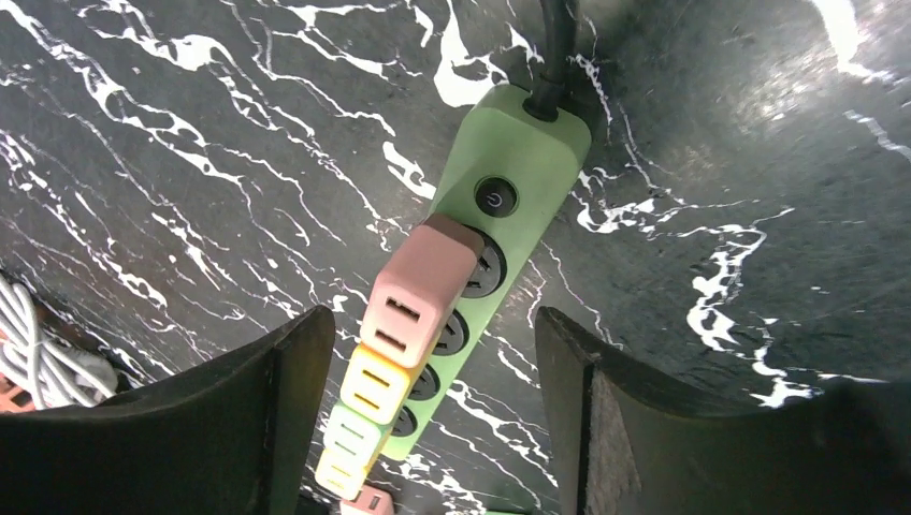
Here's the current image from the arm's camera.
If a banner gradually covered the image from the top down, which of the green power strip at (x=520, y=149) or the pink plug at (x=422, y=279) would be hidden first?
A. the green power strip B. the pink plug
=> A. the green power strip
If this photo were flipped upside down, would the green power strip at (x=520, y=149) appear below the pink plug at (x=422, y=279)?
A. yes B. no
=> A. yes
